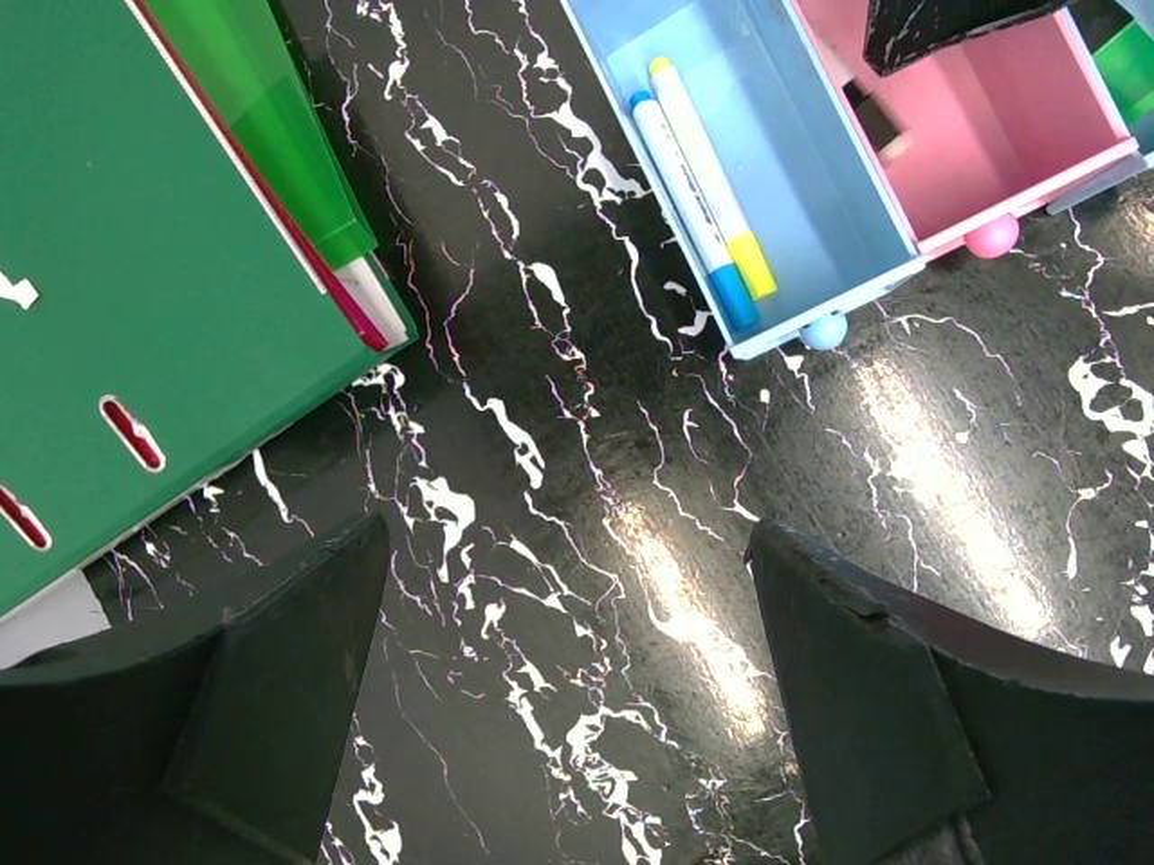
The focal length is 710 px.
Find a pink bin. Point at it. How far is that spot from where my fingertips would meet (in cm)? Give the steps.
Where the fingertips would meet: at (570, 530), depth ≈ 14.9 cm
Pink bin: at (1007, 116), depth ≈ 29.8 cm
Ahead = object depth - fingertip depth = 29.8 - 14.9 = 14.9 cm
Right of the fingertips ≈ 18.5 cm
Down from the fingertips ≈ -15.8 cm
Straight-line distance = sqrt(ahead^2 + right^2 + down^2) = sqrt(14.9^2 + 18.5^2 + (-15.8)^2) = 28.5 cm
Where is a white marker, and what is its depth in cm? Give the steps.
Position in the image: (671, 91)
Edges: (655, 60), (766, 294)
Size in pixels = sqrt((766 - 655)^2 + (294 - 60)^2) = 259 px
Physical size ≈ 12.3 cm
Distance from the camera = focal length * physical size / size in pixels = 710 * 12.3 / 259 = 33.7 cm
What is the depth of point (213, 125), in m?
0.29
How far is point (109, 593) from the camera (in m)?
0.43
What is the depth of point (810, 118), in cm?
30.2
